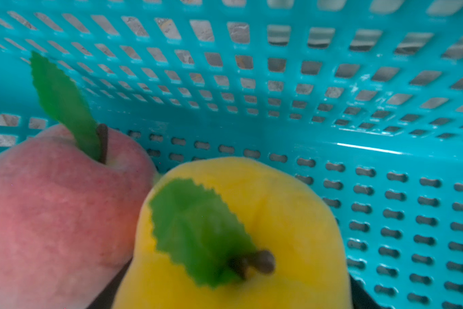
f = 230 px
Question: Before grasping the pink peach located at (43, 223), what lateral and vertical alignment move is needed?
Answer: left: 6.3 centimetres / up: 3.0 centimetres

